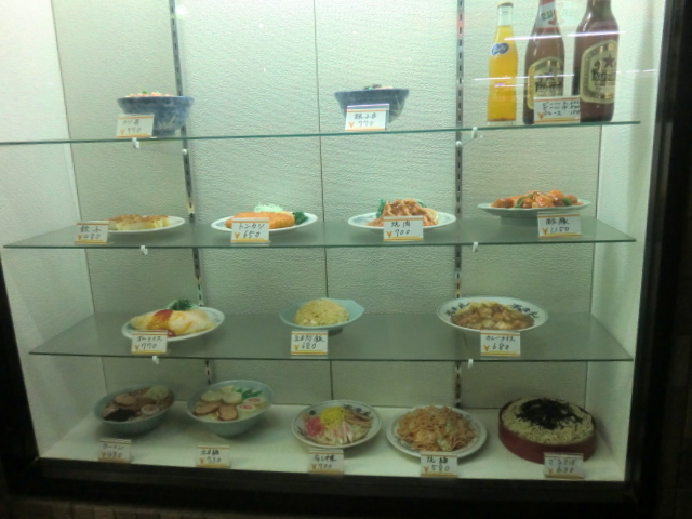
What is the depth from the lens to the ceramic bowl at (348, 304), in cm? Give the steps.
Edge pixels: (279, 314), (363, 314)
Real span across the view ~ 18.2 cm
Span in the image = 363 - 279 = 84 px
Focal length ~ 520 px
Depth = focal length * real span / span in the image = 520 * 18.2 / 84 = 112.7 cm
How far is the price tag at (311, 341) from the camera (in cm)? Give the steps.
Edge pixels: (290, 343), (327, 343)
Real span across the view ~ 7.4 cm
Span in the image = 327 - 290 = 37 px
Depth = focal length * real span / span in the image = 520 * 7.4 / 37 = 104.0 cm
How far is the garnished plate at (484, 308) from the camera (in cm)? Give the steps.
Edge pixels: (437, 313), (548, 314)
Real span across the view ~ 23.7 cm
Span in the image = sqrt((548 - 437)**2 + (314 - 313)**2) = 111 px
Depth = focal length * real span / span in the image = 520 * 23.7 / 111 = 111.0 cm
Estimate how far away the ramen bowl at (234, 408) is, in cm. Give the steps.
Edge pixels: (191, 417), (271, 390)
Real span across the view ~ 19.7 cm
Span in the image = sqrt((271 - 191)**2 + (417 - 390)**2) = 84 px
Depth = focal length * real span / span in the image = 520 * 19.7 / 84 = 122.0 cm
